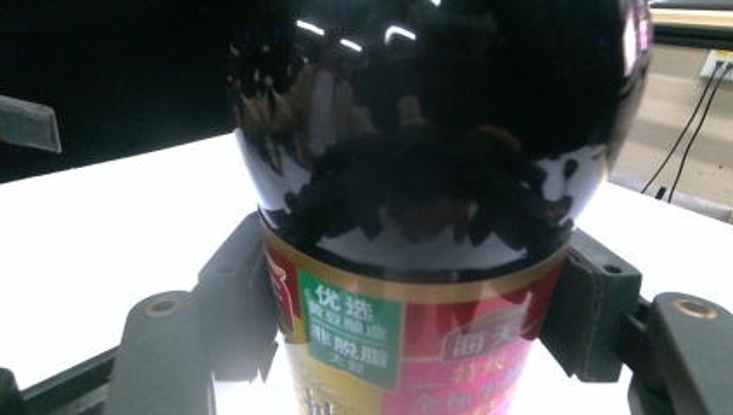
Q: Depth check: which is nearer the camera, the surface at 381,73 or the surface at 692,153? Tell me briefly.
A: The closer one is the surface at 381,73.
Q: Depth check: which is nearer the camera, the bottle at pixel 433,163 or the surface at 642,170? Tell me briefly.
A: The closer one is the bottle at pixel 433,163.
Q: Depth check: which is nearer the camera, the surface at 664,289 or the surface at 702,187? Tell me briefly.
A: The closer one is the surface at 664,289.
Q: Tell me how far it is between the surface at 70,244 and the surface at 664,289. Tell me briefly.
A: That's roughly 0.409 m.
